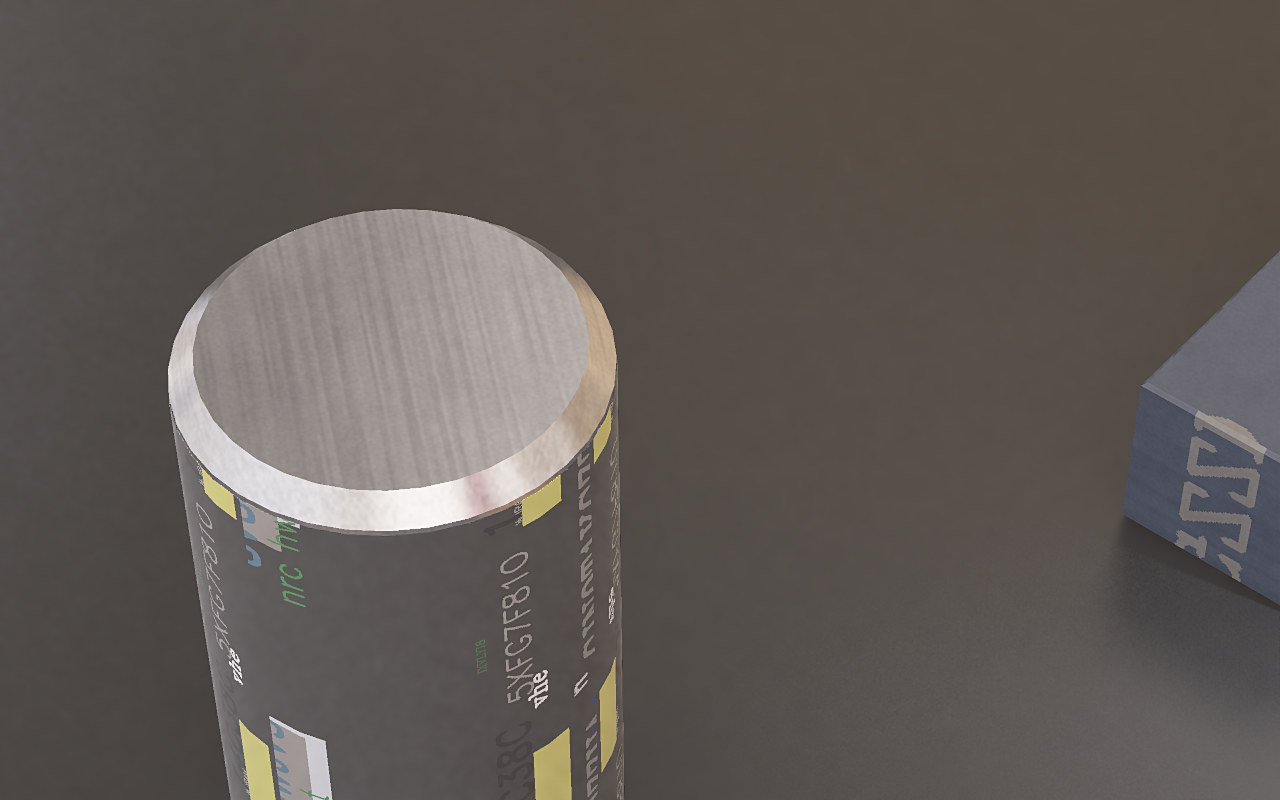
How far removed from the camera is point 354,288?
0.501 meters

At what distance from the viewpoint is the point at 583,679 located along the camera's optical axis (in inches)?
20.45

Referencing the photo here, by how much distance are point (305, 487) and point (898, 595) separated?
0.572 ft

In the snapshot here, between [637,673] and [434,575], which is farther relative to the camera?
[637,673]

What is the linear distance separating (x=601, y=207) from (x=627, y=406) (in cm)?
5.7

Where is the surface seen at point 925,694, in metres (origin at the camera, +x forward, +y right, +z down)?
(0.602, 0.051, 0.053)

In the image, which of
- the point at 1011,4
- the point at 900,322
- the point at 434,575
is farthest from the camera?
the point at 1011,4

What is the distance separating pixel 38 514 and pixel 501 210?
0.119 m

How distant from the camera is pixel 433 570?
48.0cm

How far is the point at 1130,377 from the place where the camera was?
657 mm

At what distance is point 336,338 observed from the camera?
49.3 centimetres

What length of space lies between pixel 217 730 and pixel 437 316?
13.2cm

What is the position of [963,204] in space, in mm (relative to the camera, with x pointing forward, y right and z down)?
(691, 66, -40)

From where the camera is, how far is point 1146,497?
2.045 ft

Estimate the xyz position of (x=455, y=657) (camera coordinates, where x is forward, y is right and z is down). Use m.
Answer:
(0.495, -0.027, 0.038)

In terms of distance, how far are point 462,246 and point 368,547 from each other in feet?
0.181

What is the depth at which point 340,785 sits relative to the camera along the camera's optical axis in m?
0.517

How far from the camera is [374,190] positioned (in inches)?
27.37

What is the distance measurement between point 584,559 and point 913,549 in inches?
5.47

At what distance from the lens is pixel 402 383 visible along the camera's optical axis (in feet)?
1.598

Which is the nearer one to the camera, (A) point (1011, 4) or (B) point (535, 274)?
(B) point (535, 274)

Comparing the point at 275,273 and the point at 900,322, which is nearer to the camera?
the point at 275,273

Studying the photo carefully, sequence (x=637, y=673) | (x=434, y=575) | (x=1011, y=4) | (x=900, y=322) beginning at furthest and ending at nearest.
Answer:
(x=1011, y=4) → (x=900, y=322) → (x=637, y=673) → (x=434, y=575)
